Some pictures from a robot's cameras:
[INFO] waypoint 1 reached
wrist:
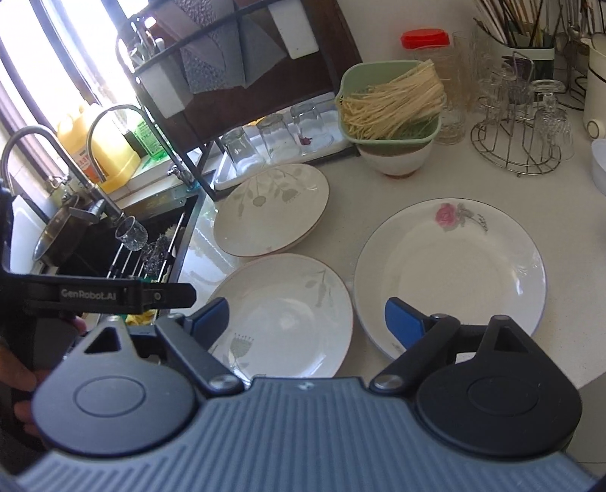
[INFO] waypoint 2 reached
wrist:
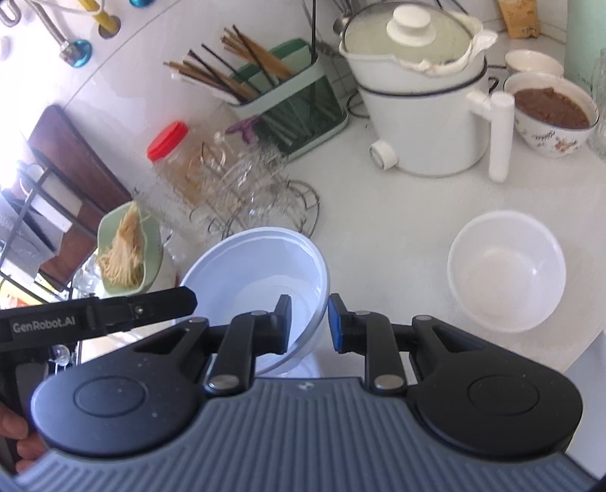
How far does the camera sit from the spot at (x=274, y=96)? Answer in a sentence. The spot at (x=274, y=96) sits about 393 mm away.
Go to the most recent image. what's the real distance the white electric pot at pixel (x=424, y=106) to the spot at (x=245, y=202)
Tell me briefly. ~227 mm
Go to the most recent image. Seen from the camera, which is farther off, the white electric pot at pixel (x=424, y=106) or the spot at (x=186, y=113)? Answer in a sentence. The spot at (x=186, y=113) is further.
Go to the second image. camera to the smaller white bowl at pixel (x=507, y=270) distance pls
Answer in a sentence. The camera is 236 mm from the smaller white bowl at pixel (x=507, y=270).
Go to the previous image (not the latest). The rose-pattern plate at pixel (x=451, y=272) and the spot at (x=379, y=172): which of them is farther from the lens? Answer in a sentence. I think the spot at (x=379, y=172).
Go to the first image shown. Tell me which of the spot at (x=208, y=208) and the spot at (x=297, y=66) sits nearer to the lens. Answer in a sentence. The nearer one is the spot at (x=297, y=66).
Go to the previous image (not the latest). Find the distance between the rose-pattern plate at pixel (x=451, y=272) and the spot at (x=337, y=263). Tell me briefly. Approximately 137 mm.
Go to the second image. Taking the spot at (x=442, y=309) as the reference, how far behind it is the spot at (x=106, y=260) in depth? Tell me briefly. Roughly 132 mm farther from the camera.
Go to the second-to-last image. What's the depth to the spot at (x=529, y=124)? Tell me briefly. Somewhere near 369 mm.
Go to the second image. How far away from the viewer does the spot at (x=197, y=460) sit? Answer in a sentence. It's about 33 mm away.
